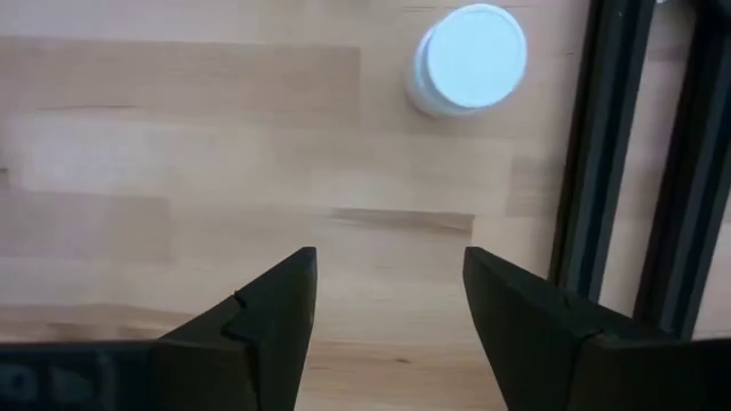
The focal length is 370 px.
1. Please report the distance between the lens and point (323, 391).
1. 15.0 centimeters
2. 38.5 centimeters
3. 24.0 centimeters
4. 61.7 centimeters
3.
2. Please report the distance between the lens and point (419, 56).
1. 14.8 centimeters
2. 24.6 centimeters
1.
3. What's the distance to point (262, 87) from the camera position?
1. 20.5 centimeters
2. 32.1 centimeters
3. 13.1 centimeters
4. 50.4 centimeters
1.
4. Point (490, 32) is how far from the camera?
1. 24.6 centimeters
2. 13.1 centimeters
2.
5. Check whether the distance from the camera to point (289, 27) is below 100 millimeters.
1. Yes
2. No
2.
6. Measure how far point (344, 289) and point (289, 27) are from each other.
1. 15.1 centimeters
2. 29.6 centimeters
1.
